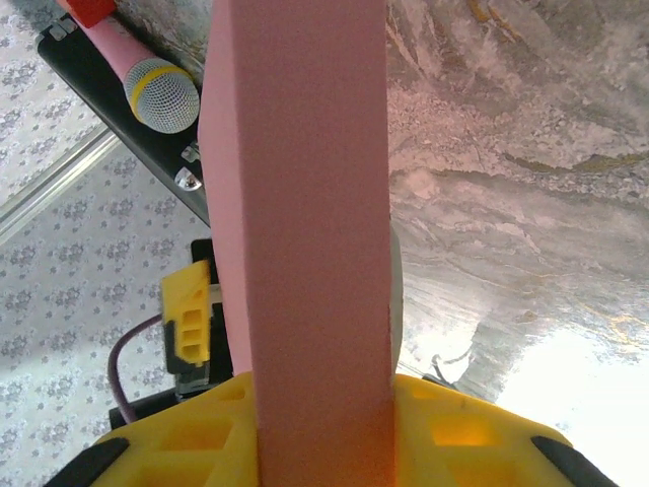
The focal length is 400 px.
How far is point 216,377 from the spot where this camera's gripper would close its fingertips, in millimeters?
201

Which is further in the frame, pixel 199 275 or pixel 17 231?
pixel 17 231

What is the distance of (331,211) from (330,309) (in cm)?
1.7

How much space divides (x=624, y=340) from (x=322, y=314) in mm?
148

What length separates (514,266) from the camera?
17.3 cm

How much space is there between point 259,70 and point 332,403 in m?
0.057

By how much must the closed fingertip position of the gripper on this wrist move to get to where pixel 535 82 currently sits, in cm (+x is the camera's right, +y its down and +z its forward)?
(5.1, -7.5, 0.4)

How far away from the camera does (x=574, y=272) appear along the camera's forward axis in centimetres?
14.4

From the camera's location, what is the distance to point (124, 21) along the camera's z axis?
1.074ft

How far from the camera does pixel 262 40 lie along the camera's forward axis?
0.197ft

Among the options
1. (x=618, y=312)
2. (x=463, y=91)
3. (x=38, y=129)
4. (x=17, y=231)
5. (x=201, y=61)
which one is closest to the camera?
(x=463, y=91)

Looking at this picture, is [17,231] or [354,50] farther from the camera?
[17,231]

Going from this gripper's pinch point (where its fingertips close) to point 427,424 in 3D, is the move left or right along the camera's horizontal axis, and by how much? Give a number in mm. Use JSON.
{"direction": "right", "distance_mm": 17}

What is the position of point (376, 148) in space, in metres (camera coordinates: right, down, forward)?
(0.009, -0.016, 0.067)

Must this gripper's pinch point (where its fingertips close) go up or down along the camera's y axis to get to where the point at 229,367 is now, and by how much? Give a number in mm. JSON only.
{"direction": "down", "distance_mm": 52}

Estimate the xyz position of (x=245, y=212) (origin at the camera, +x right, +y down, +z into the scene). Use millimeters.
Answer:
(-13, -5, 65)

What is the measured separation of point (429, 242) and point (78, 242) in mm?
798

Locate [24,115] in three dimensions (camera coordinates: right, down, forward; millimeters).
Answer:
(-469, -201, 611)

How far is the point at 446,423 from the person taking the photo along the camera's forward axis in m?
0.072

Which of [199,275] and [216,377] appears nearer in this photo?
[199,275]

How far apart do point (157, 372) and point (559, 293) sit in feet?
2.639

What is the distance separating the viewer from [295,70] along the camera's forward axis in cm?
6.2

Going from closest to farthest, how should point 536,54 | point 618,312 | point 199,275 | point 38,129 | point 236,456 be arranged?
point 236,456 → point 536,54 → point 618,312 → point 199,275 → point 38,129

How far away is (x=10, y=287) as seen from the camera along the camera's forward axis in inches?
30.12

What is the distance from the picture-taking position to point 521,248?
6.20 inches

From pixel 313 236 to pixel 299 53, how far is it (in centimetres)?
2.9

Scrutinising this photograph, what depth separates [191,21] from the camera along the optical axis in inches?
8.92
